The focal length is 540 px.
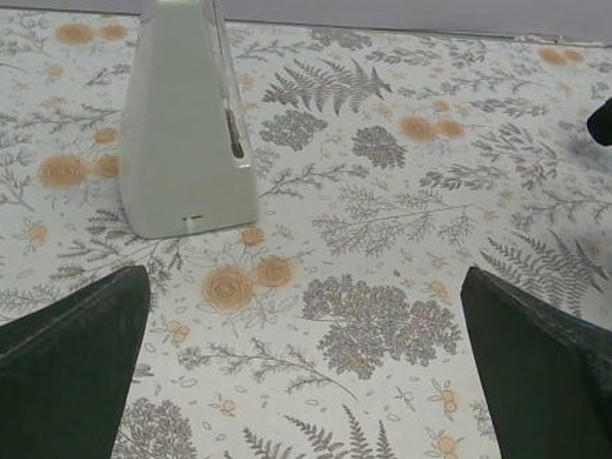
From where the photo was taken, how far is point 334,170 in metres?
0.526

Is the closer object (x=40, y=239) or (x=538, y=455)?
(x=538, y=455)

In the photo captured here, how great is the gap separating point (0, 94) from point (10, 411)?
51.7 centimetres

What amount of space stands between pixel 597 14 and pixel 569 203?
0.383 metres

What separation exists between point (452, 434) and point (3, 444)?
1.188 feet

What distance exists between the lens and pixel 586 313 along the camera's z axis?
1.561ft

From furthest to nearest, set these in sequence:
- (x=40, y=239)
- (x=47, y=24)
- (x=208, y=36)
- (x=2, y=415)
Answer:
(x=47, y=24)
(x=40, y=239)
(x=208, y=36)
(x=2, y=415)

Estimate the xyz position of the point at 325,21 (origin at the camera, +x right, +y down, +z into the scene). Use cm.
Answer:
(2.7, -27.3, 70.1)

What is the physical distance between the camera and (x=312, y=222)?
482 millimetres

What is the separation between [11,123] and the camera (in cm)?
49.1

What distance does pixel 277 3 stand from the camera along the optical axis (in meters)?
0.669

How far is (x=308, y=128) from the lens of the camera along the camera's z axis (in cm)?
55.6

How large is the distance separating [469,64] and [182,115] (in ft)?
1.487

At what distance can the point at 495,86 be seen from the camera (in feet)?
2.176

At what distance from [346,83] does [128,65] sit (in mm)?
238

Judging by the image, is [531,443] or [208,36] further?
[208,36]

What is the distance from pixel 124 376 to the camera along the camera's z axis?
0.433ft

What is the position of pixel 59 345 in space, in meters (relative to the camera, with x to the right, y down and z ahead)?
(-0.044, 0.021, 0.098)

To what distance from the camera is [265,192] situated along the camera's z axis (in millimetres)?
494

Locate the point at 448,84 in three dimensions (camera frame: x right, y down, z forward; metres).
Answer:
(0.173, -0.175, 0.647)

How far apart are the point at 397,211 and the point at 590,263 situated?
0.633 ft

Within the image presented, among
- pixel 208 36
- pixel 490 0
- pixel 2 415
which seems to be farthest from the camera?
pixel 490 0

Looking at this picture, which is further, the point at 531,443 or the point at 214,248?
the point at 214,248
